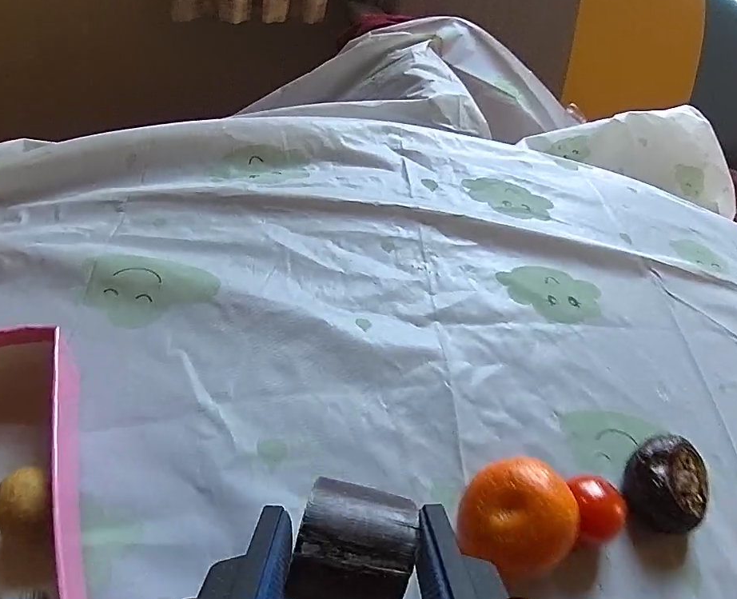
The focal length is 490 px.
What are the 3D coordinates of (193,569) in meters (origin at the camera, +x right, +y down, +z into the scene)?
(-0.055, 0.083, 0.130)

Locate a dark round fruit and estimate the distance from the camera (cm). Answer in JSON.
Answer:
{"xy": [667, 482], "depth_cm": 16.0}

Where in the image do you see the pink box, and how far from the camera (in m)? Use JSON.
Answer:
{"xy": [67, 438], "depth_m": 0.136}

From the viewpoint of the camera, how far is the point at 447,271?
0.844 feet

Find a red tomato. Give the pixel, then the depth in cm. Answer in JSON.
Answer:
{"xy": [599, 508], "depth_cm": 14.7}

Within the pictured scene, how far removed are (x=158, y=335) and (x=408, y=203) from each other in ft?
0.546

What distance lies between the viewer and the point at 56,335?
148 millimetres

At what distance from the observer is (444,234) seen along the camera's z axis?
280 millimetres

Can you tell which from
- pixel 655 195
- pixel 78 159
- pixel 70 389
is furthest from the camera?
pixel 655 195

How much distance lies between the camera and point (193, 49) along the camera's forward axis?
961mm

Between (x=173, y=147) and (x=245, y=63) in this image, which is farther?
(x=245, y=63)

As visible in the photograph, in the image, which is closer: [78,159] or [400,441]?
[400,441]

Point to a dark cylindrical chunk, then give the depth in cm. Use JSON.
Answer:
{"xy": [355, 562], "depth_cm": 9.9}

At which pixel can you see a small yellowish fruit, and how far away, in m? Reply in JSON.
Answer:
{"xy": [23, 500], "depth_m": 0.110}

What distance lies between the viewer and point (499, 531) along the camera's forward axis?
0.131 meters

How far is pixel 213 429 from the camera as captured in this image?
0.554 feet

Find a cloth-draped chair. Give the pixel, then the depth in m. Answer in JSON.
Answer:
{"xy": [427, 70], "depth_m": 0.555}

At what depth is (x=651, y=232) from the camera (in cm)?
34.9

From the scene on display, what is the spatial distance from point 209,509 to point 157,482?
0.021m

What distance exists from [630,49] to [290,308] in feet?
3.527

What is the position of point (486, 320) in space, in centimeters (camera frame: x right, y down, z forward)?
(5.8, 0.9, 23.6)

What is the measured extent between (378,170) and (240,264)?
0.128 m

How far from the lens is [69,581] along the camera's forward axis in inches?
3.82
